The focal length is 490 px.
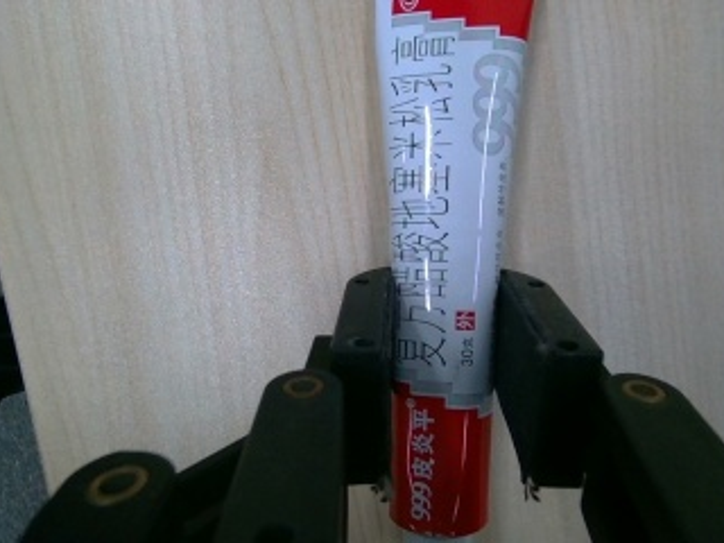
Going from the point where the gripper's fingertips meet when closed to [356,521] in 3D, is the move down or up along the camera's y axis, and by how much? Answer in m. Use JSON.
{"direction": "down", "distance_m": 0.042}

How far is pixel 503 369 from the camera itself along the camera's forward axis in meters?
0.085

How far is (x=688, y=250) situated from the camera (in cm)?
11.0

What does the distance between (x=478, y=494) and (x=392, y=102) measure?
2.83 inches

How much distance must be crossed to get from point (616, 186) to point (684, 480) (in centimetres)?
7.7

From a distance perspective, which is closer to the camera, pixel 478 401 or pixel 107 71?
pixel 478 401

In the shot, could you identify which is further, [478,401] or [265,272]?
[265,272]

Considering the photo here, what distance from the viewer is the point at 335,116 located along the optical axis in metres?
0.112

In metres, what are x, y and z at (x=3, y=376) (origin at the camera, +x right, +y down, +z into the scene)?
(-0.266, 0.078, 0.380)

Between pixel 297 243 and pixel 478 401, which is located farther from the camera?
pixel 297 243

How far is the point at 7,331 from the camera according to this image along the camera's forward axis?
0.313 metres

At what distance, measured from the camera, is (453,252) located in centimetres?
8.3

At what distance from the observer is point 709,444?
0.055m

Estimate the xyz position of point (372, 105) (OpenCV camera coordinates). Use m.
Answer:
(0.002, -0.038, 0.111)

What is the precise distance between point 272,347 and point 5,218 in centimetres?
6.9

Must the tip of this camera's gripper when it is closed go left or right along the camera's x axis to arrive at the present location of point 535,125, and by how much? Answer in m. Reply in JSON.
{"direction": "right", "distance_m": 0.023}

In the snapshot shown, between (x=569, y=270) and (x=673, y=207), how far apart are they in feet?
0.092

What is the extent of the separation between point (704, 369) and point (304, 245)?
0.100m

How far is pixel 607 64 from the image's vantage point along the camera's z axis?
0.107 meters

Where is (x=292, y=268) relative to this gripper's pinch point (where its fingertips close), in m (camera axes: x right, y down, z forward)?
(-0.032, -0.009, 0.004)

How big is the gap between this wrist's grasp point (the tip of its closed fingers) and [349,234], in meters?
0.026

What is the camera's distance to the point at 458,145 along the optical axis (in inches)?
3.17

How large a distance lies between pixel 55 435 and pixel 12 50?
0.090 meters

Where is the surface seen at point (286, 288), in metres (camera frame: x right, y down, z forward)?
(-0.017, 0.004, 0.116)

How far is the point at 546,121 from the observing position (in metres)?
0.109
